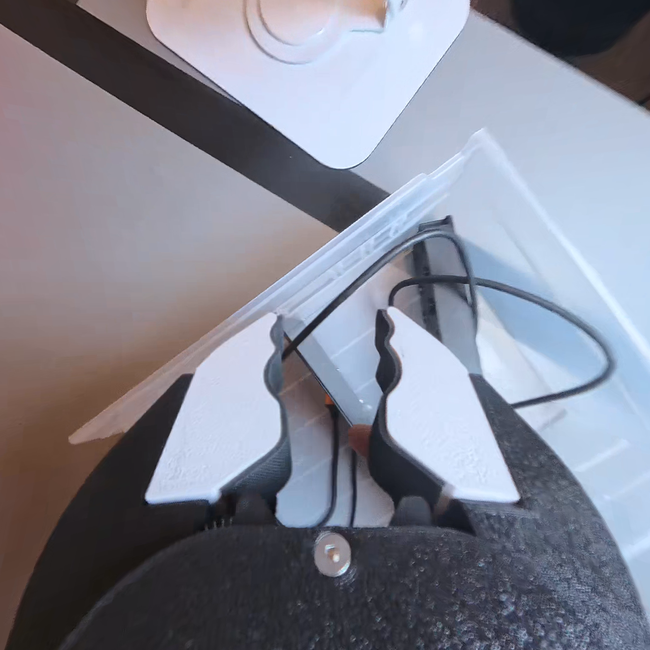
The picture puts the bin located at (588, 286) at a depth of 147mm.
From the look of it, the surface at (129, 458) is 69mm from the camera.
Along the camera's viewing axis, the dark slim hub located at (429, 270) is 207mm out.
